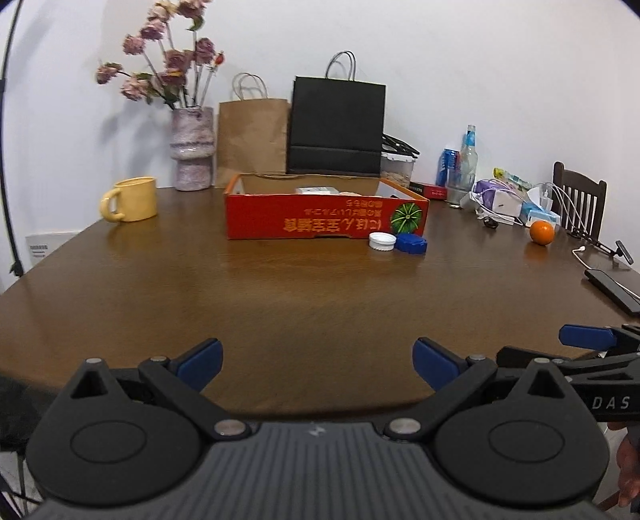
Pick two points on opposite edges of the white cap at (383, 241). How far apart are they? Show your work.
Actual span ≈ 3.9 cm
Opposite edges: (369, 240), (395, 243)
Apparent span = √((395 - 369)² + (243 - 240)²) = 26 px
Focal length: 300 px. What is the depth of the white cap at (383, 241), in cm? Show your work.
Depth = focal length × actual span / apparent span = 300 × 3.9 / 26 = 45.0 cm
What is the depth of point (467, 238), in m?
0.533
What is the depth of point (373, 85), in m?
0.693
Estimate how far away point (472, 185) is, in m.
0.802
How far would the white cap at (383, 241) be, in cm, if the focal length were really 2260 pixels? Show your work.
Depth = focal length × actual span / apparent span = 2260 × 3.9 / 26 = 339.0 cm
